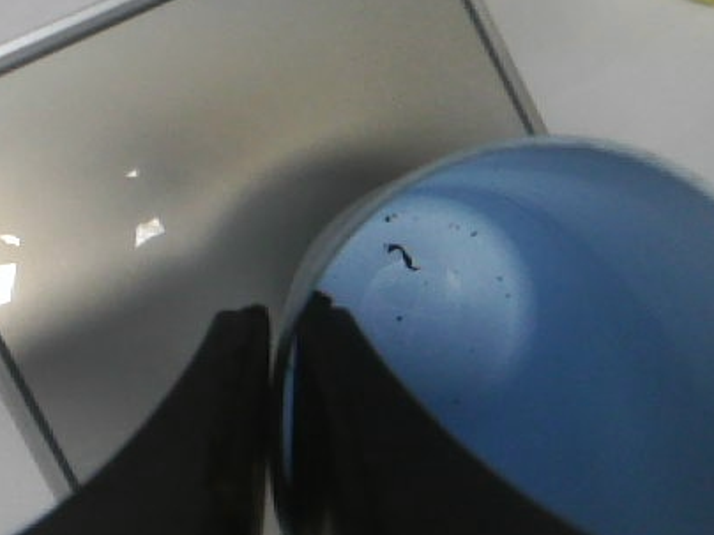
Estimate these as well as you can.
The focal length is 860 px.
Input: Say how far the point at (594, 470) is from the point at (370, 332). In metres, please. Use a full sentence.
Output: The segment joining the point at (594, 470) and the point at (370, 332) has a length of 0.052 meters.
Input: Find the distance between the point at (370, 332) and the camera. In metres, please. Use a full sentence.
Output: From the lens, the point at (370, 332) is about 0.197 meters away.
Input: Let me know the depth of the point at (372, 7). In metres, please. Use a full sentence.
Output: The camera depth at the point at (372, 7) is 0.201 meters.
